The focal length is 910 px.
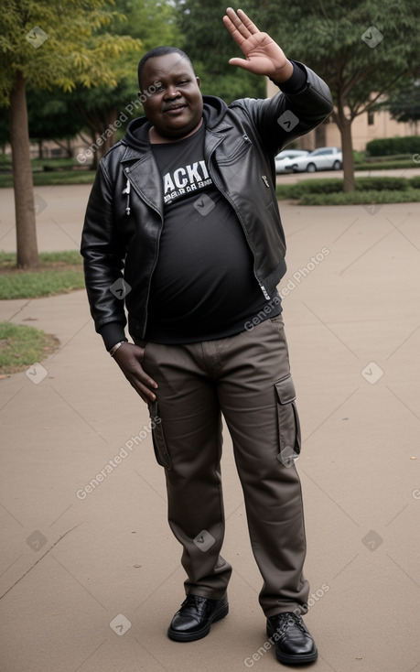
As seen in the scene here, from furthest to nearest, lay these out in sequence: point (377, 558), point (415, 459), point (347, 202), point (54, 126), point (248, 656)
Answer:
point (54, 126) > point (347, 202) > point (415, 459) > point (377, 558) > point (248, 656)

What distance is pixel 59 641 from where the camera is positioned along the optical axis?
3.38m

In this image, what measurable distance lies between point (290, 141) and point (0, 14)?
28.7ft

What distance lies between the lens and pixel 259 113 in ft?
10.6

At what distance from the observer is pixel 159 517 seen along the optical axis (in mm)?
4469

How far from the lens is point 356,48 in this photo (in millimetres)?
20703

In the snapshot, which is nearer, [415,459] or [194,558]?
[194,558]

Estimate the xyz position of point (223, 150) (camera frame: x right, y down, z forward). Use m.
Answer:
(0.05, -0.64, 3.13)

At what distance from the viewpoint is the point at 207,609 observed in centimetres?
340

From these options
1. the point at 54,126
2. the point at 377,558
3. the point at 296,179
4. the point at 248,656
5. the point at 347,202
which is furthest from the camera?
the point at 54,126

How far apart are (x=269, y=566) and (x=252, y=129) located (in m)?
1.54

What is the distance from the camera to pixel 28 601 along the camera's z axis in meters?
3.70

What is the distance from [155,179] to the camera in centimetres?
313

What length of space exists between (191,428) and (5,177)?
4160cm

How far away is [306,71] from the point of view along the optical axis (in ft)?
10.1

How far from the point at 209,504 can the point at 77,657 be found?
0.72 metres

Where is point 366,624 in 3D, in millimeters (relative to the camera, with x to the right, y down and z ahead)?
(576, 1063, 3354)

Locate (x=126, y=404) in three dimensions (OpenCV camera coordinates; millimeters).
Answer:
(-587, 481, 6422)

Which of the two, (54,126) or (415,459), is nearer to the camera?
(415,459)

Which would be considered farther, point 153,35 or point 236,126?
point 153,35

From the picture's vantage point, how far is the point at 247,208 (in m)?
3.09

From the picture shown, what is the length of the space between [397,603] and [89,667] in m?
1.19

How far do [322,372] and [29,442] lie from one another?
238 centimetres
